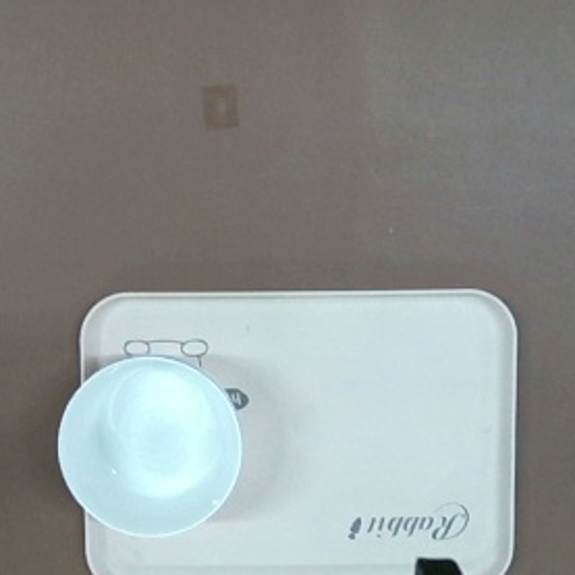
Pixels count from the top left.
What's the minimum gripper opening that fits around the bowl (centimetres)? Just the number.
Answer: 12.0
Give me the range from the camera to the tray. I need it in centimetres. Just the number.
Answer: 57.1
